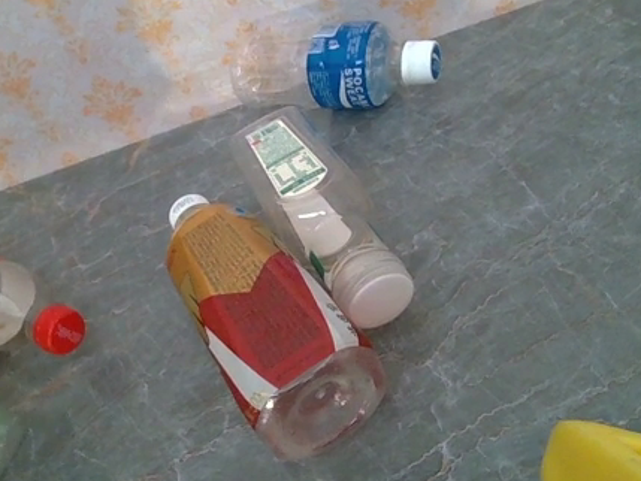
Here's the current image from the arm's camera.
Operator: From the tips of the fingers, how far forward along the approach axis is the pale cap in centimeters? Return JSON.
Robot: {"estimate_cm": 18.3}
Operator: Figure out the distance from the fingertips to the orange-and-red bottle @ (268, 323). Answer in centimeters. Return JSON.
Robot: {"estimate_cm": 18.0}
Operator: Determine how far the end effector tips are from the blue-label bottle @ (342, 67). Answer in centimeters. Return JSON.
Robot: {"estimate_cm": 36.6}
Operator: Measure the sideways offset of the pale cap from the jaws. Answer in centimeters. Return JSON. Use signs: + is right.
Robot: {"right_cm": 6.3}
